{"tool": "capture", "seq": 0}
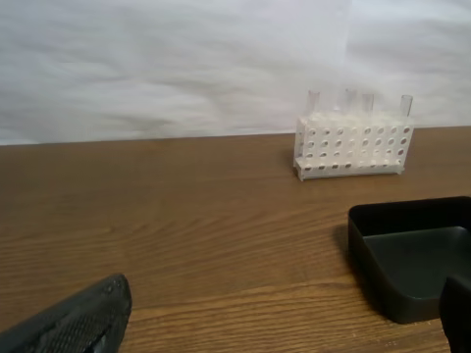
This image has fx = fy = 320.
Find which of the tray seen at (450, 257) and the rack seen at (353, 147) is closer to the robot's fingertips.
the tray
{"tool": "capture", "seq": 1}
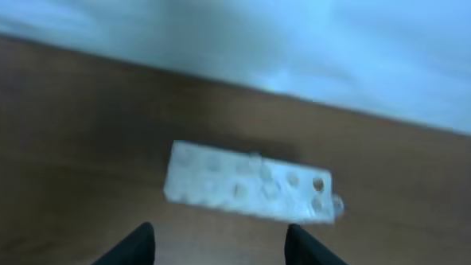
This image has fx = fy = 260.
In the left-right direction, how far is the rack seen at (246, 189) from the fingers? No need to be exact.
25 mm right
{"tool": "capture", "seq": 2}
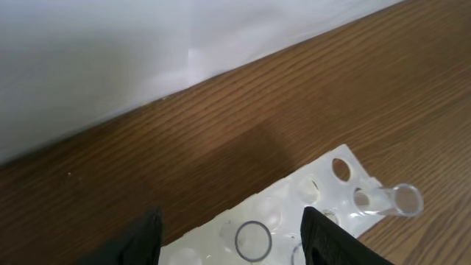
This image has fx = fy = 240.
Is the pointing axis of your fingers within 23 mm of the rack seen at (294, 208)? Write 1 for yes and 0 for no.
0
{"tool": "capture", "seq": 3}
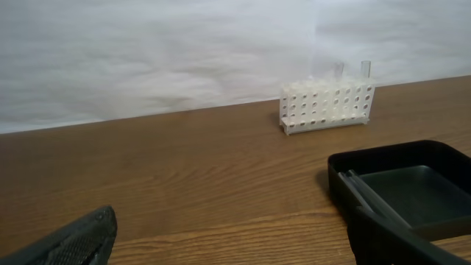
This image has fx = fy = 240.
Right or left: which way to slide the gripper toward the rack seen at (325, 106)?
right
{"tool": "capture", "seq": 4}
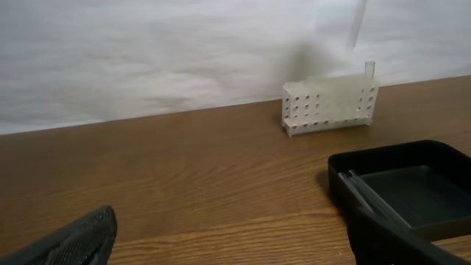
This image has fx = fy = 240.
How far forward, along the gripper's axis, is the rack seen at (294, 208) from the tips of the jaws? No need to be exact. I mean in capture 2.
46 mm
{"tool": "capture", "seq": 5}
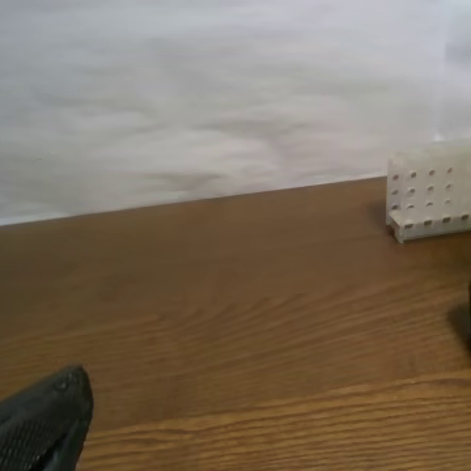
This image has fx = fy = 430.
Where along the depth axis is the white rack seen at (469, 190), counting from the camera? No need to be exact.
467 mm
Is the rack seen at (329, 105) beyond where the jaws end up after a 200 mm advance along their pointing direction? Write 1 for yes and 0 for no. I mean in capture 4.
1
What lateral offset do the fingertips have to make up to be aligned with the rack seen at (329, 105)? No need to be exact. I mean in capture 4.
182 mm right
